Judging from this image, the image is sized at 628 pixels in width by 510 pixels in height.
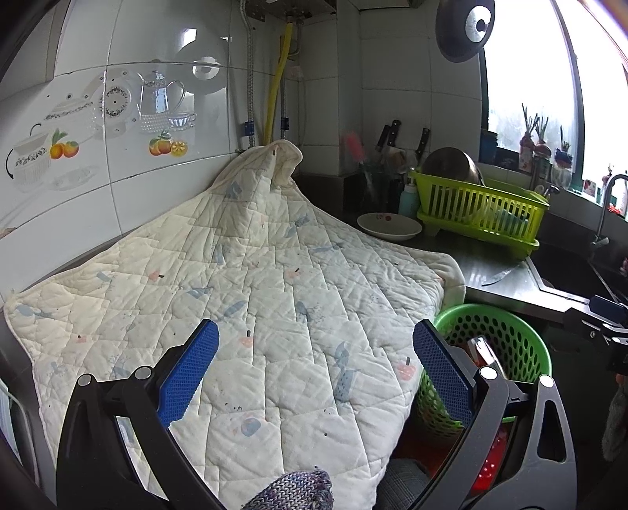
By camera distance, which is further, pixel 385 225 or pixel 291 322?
pixel 385 225

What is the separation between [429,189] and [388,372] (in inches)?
19.90

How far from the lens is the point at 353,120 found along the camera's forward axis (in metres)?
0.813

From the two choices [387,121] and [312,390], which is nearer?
[312,390]

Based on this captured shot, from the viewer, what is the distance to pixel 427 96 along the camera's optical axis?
71.3 cm

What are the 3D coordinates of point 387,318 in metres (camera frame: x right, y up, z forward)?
(0.108, -0.099, 0.348)

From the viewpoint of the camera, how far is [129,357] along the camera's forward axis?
0.249 m

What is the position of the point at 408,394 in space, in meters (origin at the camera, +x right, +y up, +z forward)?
(0.109, -0.167, 0.237)

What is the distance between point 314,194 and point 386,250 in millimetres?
412

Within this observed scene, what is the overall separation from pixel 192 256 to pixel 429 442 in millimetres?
644

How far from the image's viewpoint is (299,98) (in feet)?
2.410

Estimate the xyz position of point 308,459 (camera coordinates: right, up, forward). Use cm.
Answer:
(-0.7, -19.4, 16.8)

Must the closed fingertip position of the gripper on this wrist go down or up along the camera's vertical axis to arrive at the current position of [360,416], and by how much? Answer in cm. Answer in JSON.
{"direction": "down", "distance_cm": 13.7}

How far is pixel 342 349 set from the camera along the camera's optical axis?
299mm

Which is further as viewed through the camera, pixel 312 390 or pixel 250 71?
pixel 250 71

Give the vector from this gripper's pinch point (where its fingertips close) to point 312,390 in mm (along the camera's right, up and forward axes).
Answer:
(-4, -119, 113)

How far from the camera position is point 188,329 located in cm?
31.8

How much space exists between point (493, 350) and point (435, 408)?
0.753 ft

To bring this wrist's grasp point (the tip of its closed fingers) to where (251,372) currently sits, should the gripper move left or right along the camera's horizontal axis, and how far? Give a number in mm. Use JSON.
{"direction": "left", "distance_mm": 78}

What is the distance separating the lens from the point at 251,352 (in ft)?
0.962

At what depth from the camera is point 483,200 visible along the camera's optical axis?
1.696ft

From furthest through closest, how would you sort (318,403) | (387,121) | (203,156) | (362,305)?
(387,121)
(203,156)
(362,305)
(318,403)

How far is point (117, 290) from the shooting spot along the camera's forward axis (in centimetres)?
34.5

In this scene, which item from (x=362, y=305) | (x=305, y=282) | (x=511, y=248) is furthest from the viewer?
(x=511, y=248)

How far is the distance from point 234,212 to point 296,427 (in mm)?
441

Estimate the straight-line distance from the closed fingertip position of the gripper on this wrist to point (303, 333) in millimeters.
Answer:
210

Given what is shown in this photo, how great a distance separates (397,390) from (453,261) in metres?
0.332
